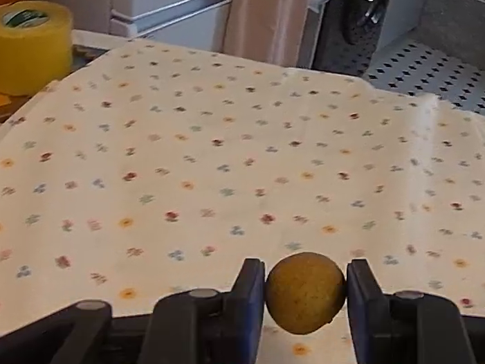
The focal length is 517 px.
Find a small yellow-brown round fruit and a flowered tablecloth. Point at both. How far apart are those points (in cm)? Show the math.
Small yellow-brown round fruit: at (305, 291), depth ~ 13.4 cm
Flowered tablecloth: at (244, 144), depth ~ 35.4 cm
Gap in the image plane ~ 5.9 cm
Depth gap = 35.4 - 13.4 = 22.0 cm
Total distance = sqrt(gap in the image plane**2 + depth gap**2) = sqrt(5.9**2 + 22.0**2) = 22.8 cm
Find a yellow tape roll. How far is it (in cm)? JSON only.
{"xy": [23, 48], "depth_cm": 33.4}
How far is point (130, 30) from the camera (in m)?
0.870
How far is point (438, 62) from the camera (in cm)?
257.6
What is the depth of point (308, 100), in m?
0.427
